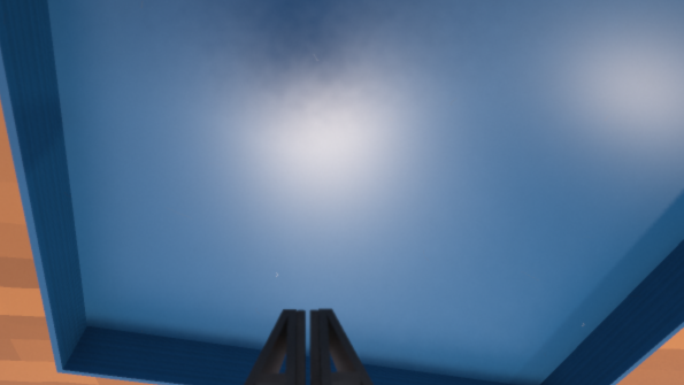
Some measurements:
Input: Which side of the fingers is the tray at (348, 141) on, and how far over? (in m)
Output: Right by 0.018 m
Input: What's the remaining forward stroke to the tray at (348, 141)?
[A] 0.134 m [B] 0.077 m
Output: [B]
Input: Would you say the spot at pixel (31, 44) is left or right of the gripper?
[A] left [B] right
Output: [A]
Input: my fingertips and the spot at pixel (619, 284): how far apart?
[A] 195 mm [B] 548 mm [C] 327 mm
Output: [A]
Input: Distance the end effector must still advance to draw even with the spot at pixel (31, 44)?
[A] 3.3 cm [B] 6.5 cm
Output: [B]
